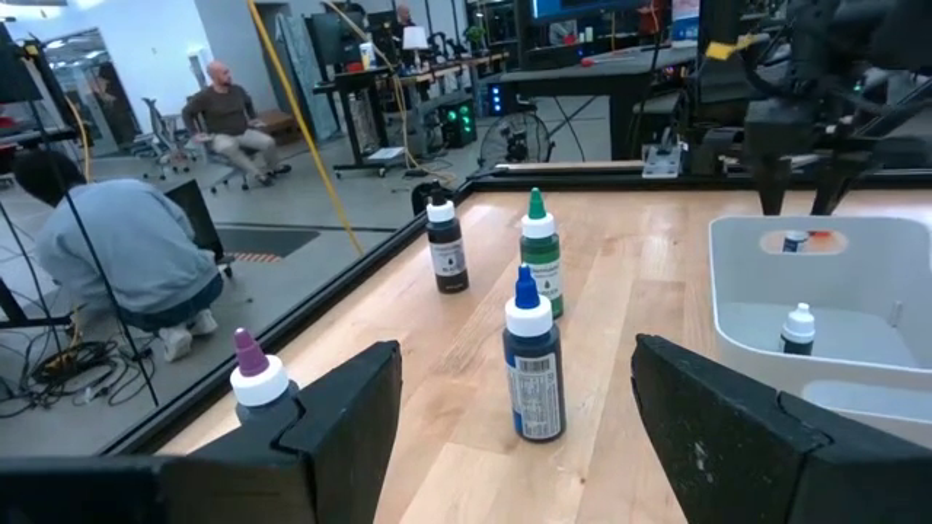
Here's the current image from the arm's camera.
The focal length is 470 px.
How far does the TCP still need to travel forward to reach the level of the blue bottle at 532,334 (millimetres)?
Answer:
The blue bottle at 532,334: 147 mm.
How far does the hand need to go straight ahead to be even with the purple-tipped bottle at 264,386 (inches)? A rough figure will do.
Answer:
Around 5 in forward.
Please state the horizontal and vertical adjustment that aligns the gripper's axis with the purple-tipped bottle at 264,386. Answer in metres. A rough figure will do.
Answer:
You'd move 0.12 m left and 0.09 m down.
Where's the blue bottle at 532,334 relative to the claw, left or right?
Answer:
It's right for the blue bottle at 532,334.
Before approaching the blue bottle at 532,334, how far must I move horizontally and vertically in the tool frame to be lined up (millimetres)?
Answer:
Move 25 mm right and 74 mm down.
